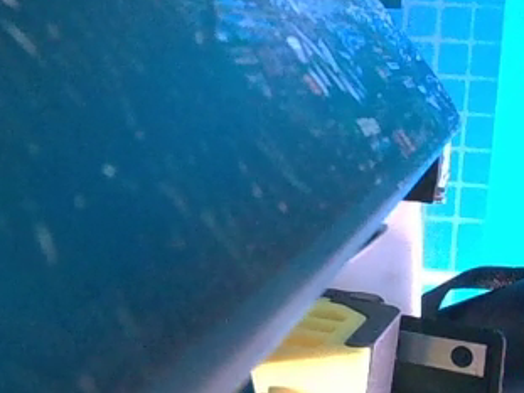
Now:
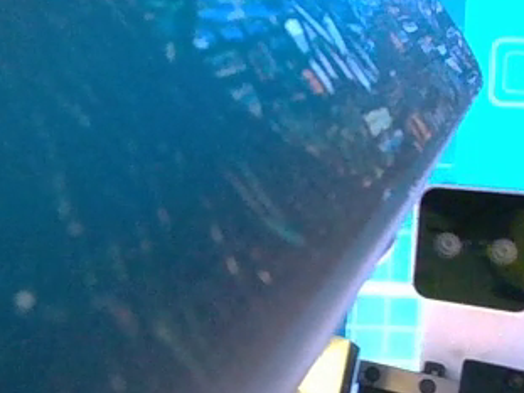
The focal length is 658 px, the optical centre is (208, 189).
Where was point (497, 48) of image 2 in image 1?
out of view
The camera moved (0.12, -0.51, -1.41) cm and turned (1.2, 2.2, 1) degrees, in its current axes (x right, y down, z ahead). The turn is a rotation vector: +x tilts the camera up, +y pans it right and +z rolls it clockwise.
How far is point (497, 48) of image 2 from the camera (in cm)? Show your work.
In image 1: out of view, so can't triangulate
Depth: about 71.1 cm
